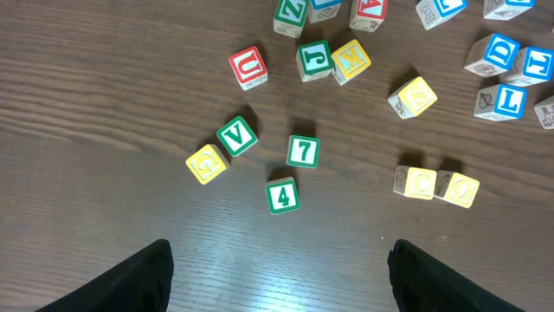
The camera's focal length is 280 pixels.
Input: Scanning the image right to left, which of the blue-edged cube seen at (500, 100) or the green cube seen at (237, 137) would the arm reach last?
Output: the green cube
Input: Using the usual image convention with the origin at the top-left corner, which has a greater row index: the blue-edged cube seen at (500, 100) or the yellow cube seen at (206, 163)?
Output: the yellow cube
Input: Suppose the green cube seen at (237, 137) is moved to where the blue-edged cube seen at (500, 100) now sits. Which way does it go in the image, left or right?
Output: right
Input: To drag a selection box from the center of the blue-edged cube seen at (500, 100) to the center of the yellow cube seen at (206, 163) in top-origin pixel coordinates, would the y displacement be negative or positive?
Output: positive
